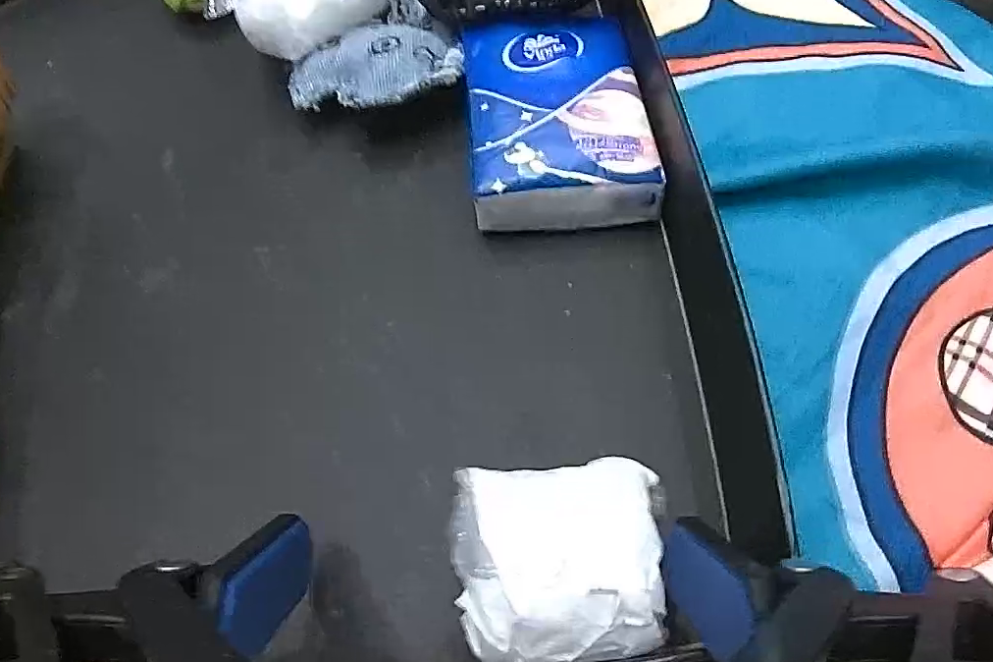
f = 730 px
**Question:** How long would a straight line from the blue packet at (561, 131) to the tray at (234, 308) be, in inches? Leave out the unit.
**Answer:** 4.1

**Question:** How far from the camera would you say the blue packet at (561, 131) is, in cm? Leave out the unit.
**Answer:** 19.3

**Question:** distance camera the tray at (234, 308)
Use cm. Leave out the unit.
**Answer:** 20.0

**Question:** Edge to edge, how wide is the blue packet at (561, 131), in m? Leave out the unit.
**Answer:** 0.049

